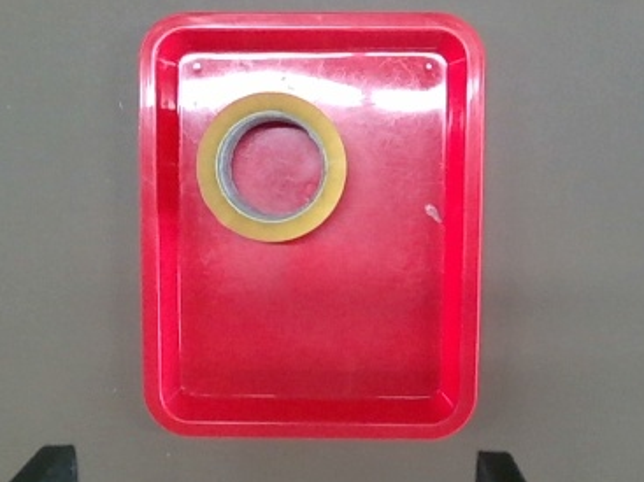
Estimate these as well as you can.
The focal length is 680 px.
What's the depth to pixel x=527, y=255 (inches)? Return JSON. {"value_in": 21.8}
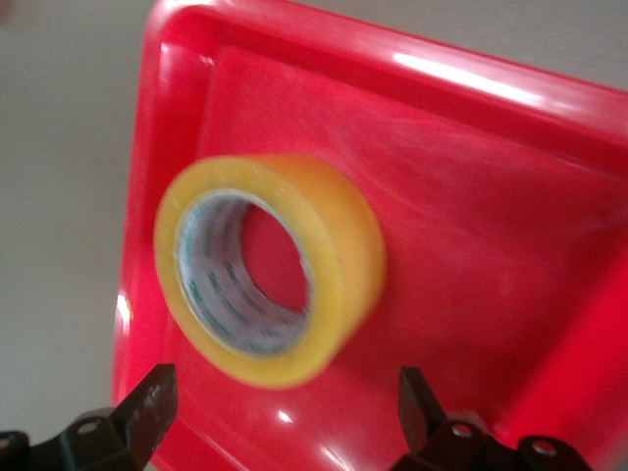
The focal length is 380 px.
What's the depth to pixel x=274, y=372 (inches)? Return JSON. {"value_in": 7.0}
